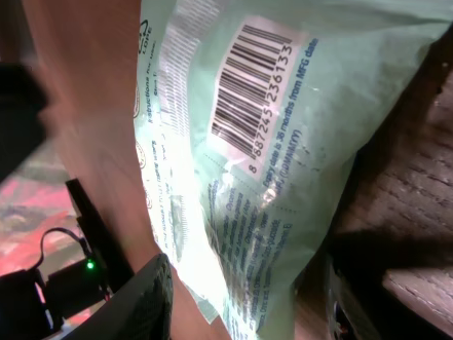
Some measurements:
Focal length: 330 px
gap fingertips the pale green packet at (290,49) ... 0.064 metres
